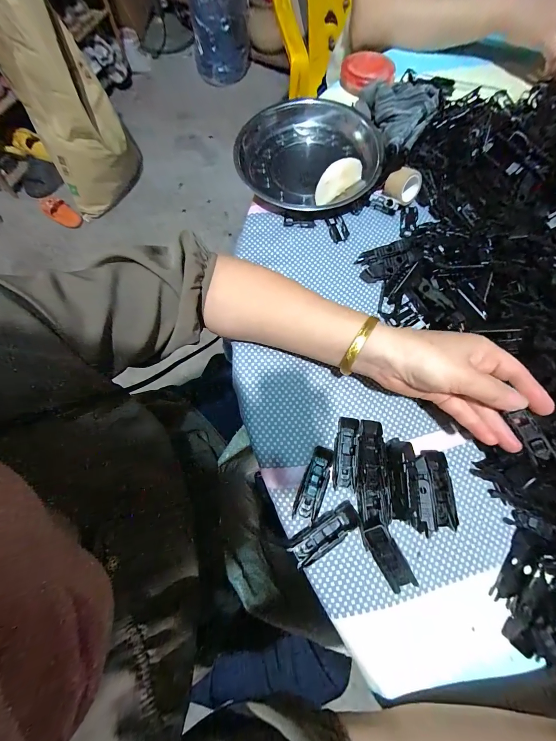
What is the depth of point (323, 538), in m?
0.25
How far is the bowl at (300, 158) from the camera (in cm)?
37.8
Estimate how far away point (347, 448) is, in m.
0.28
